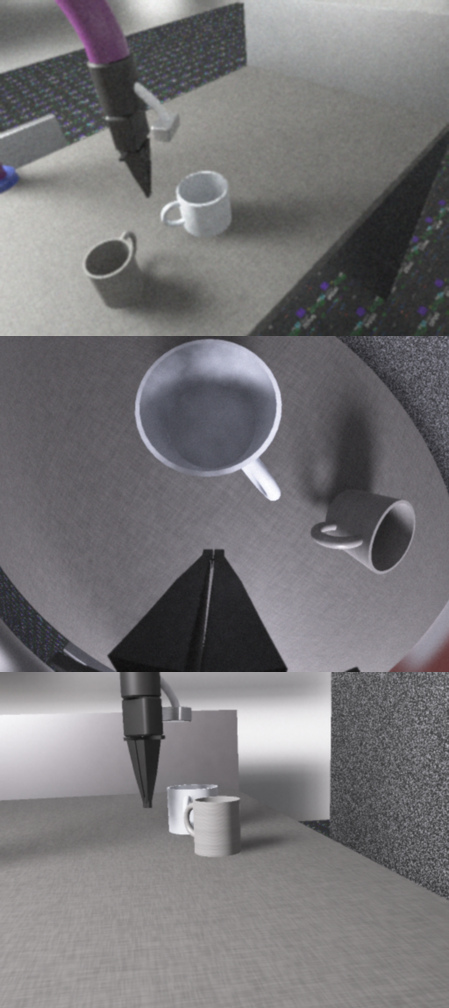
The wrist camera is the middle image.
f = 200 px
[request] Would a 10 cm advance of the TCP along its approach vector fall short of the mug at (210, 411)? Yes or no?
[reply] no
